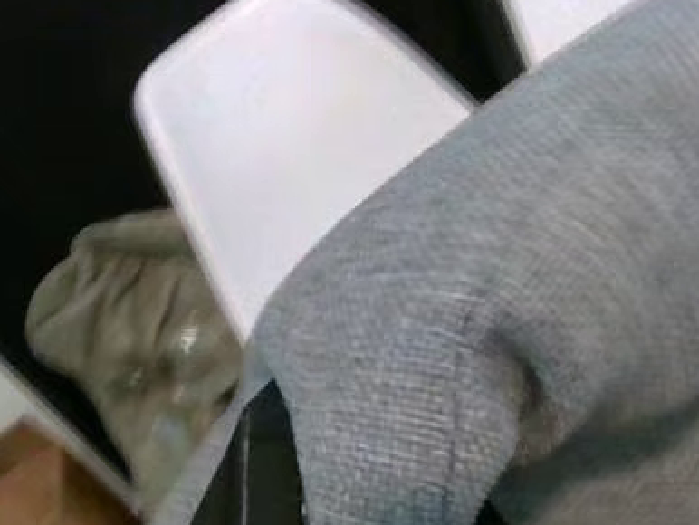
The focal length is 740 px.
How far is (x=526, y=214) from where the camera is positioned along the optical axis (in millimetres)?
82

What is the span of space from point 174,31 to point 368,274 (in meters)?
0.867

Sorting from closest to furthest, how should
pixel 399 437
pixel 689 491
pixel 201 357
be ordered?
pixel 399 437
pixel 689 491
pixel 201 357

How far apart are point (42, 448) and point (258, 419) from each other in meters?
1.077

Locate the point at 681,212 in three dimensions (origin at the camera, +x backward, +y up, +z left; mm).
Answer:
(-89, 6, -38)

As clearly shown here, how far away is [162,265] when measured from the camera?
83.6 cm

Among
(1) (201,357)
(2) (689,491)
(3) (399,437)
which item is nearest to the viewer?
(3) (399,437)

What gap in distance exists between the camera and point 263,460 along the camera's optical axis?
0.080 m

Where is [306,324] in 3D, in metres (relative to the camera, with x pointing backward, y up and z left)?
(-0.085, -0.007, 0.005)

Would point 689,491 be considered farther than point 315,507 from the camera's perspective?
Yes

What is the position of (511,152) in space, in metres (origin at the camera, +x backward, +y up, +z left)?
(-0.089, 0.013, -0.019)

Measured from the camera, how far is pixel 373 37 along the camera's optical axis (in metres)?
0.821

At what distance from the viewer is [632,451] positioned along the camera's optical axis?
0.105 metres

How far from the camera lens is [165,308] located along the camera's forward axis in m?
0.827

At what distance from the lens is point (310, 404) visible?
7.8cm

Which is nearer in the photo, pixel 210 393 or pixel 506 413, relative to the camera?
pixel 506 413

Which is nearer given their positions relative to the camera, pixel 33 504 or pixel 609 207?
pixel 609 207

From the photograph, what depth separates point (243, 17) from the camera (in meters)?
0.790

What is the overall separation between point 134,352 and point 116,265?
0.106 metres

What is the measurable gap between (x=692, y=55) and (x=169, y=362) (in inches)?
31.18

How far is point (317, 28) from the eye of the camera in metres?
0.807

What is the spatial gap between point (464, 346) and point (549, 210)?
0.77 inches
